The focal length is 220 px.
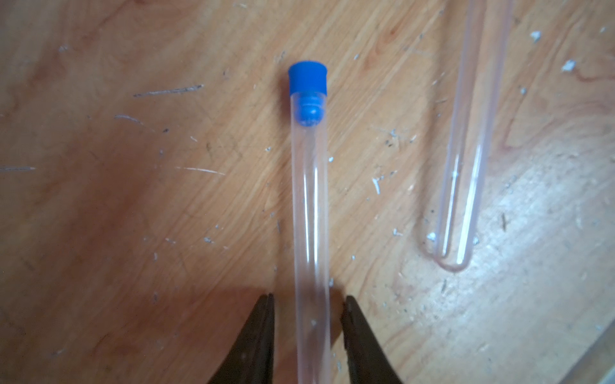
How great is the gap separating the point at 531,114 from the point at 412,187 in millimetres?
57

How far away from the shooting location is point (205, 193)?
0.101 meters

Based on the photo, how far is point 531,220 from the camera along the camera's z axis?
0.092 metres

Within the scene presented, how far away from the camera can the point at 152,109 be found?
102 mm

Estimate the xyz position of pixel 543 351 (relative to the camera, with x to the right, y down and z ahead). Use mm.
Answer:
(99, 67, 92)

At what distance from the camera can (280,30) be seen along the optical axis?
9.8 centimetres

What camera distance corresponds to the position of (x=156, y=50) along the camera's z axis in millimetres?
102

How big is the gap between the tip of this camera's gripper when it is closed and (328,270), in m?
0.017

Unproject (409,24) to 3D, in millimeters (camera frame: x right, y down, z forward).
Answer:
(43, -67, 95)

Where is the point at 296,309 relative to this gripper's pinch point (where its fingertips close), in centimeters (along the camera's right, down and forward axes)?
(-0.7, 0.2, 0.3)

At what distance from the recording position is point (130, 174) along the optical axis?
0.338ft

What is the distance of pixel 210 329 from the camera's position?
101mm

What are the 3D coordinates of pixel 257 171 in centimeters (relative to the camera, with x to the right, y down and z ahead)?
(-2.5, -0.6, 9.9)

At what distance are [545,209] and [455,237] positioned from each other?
0.128 ft

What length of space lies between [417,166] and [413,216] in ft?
0.067

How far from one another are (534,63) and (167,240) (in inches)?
7.05

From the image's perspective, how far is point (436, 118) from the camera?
0.309 ft

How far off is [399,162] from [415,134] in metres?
0.013

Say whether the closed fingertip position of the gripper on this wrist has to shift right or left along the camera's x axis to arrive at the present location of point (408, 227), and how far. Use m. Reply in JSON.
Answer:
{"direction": "right", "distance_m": 0.043}

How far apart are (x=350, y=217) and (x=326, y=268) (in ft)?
0.080

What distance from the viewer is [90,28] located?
10.4 centimetres

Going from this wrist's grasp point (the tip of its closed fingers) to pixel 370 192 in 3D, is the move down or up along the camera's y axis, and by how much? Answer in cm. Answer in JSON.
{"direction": "up", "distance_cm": 4.8}
